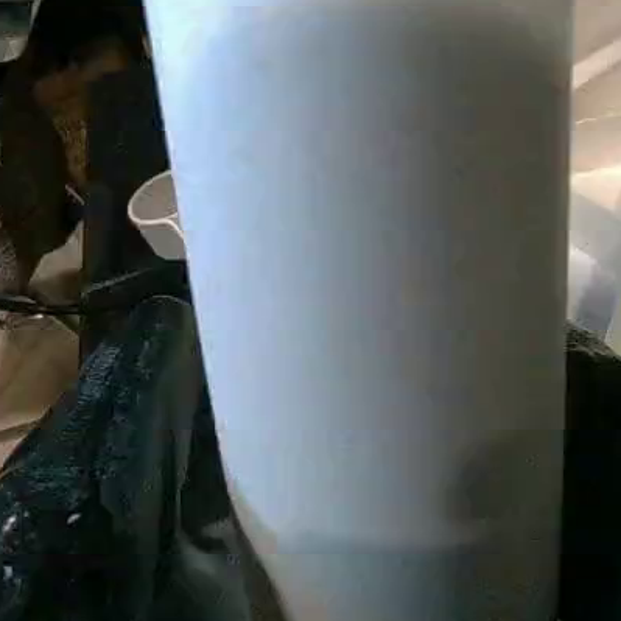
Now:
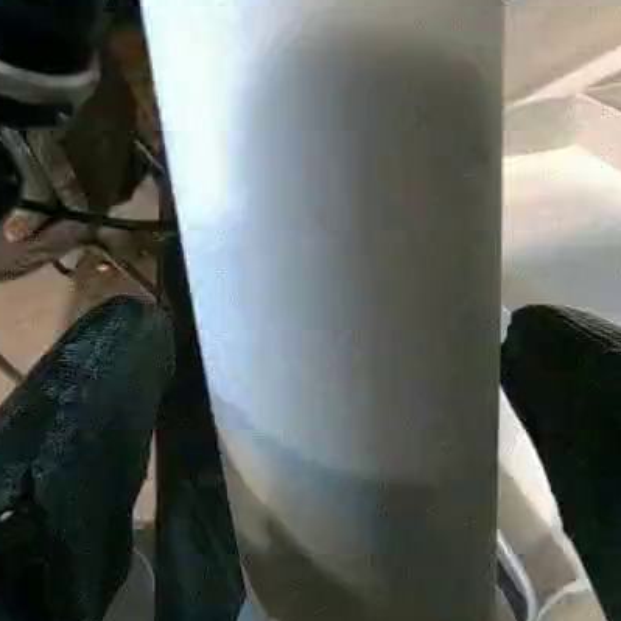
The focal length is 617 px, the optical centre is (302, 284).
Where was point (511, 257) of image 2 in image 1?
hidden
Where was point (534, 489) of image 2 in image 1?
hidden
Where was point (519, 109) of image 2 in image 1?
hidden
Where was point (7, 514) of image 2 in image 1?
on the gripper
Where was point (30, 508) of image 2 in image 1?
on the gripper
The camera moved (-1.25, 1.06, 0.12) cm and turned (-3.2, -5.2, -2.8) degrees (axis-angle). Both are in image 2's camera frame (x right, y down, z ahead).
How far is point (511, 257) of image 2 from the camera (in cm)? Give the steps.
Match in image 1: hidden, so can't triangulate
Depth by eye ≈ 29.8 cm
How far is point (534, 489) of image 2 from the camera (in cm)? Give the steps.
Match in image 1: hidden, so can't triangulate
Depth by eye ≈ 22.8 cm
